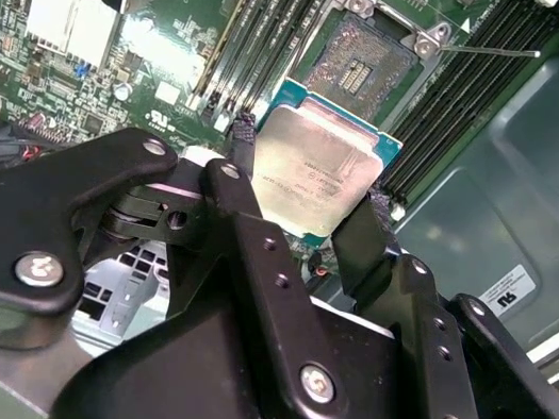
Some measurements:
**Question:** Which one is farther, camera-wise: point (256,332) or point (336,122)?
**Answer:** point (336,122)

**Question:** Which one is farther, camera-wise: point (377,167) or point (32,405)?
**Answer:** point (377,167)

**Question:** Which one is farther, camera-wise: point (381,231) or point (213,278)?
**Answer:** point (381,231)

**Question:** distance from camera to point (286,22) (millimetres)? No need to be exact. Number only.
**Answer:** 238

